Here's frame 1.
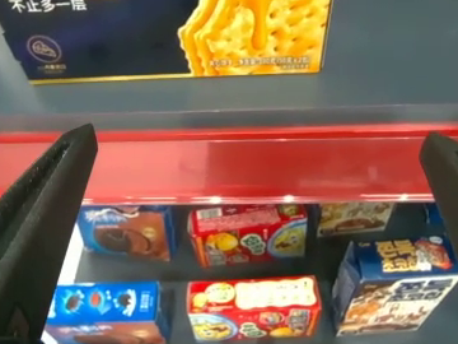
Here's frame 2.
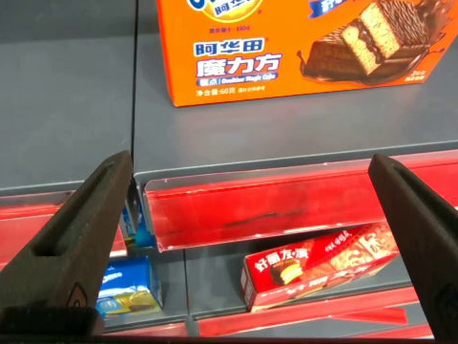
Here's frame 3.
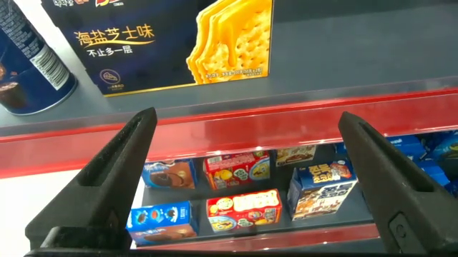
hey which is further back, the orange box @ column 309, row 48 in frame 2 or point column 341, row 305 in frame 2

point column 341, row 305 in frame 2

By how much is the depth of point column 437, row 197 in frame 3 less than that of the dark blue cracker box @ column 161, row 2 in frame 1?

117 millimeters

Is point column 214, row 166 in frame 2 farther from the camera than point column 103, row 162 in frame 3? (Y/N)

Y

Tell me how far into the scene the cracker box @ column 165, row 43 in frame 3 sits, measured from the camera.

188 millimeters

